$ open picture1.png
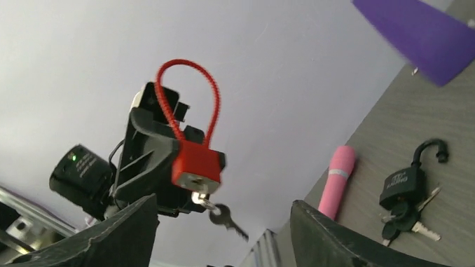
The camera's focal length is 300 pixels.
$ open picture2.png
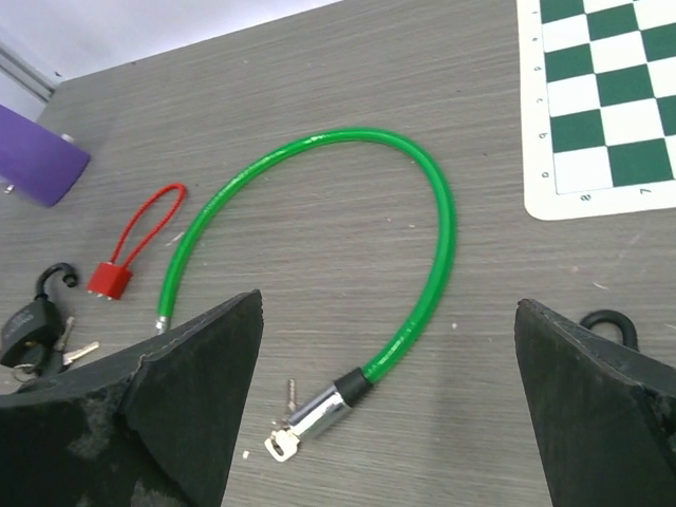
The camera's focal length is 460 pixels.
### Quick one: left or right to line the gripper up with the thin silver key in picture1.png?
Right

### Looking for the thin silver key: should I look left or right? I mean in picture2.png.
Left

